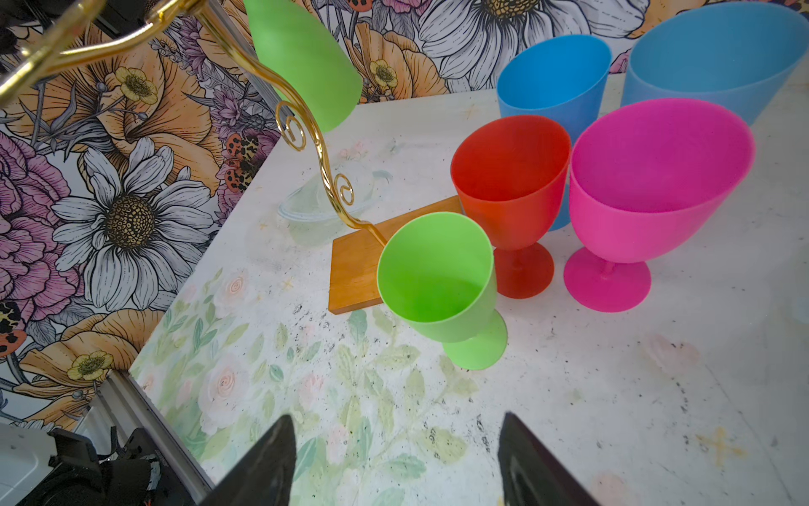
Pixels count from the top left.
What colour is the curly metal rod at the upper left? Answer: Shiny gold
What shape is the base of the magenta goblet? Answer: Its base is a round, flat disc.
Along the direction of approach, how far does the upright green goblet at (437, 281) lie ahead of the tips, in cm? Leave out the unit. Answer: 17.0
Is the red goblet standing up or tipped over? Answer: It's standing upright on its base.
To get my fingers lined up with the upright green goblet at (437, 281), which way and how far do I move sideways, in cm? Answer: right by 4.1
